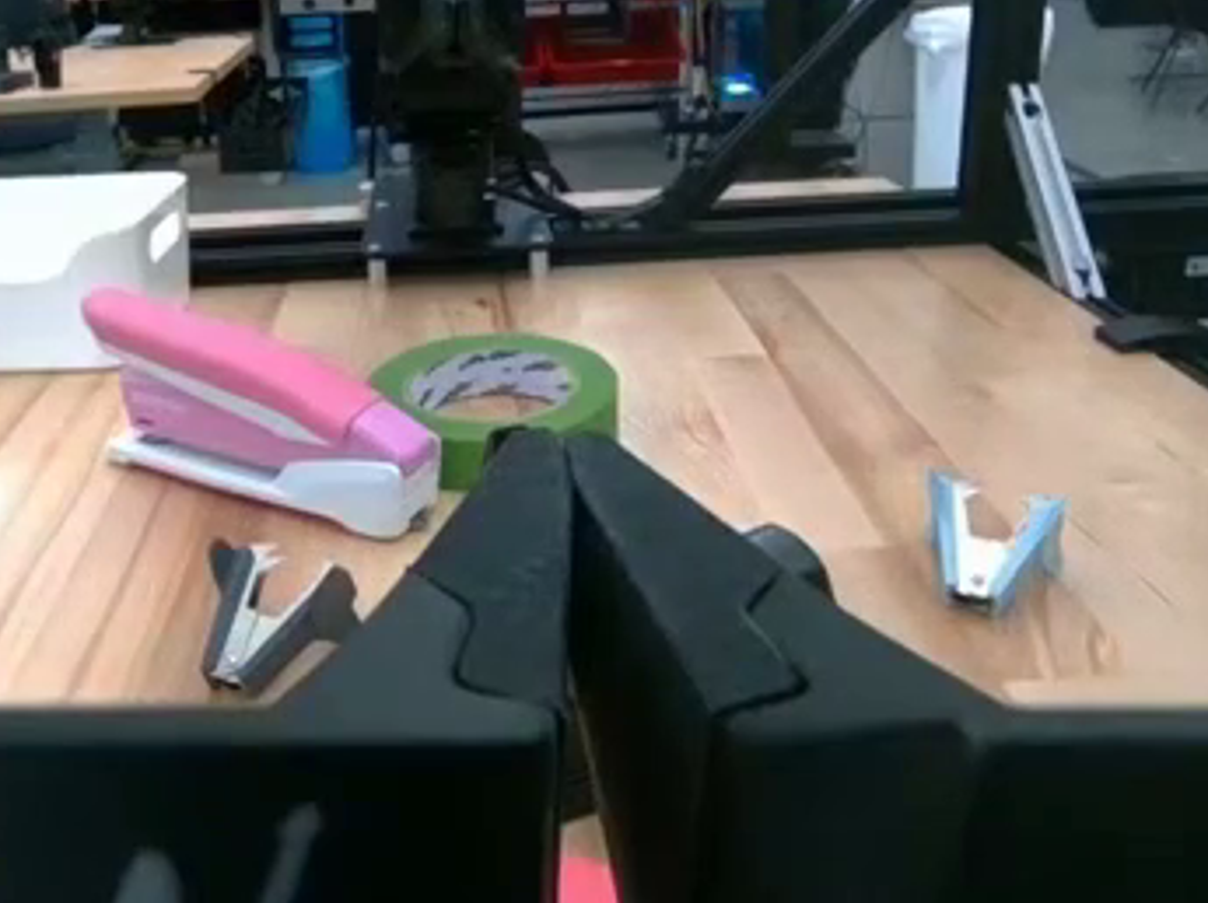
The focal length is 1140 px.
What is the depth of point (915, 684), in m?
0.060
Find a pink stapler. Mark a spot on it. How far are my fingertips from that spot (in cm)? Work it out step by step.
Where the fingertips would meet: at (569, 492), depth ~ 11.0 cm
Pink stapler: at (264, 425), depth ~ 47.3 cm
Forward = object depth - fingertip depth = 47.3 - 11.0 = 36.3 cm
Right of the fingertips ~ -9.4 cm
Down from the fingertips ~ 3.5 cm
Distance = sqrt(forward**2 + right**2 + down**2) = sqrt(36.3**2 + (-9.4)**2 + 3.5**2) = 37.7 cm
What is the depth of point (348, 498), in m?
0.455
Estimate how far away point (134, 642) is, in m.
0.401
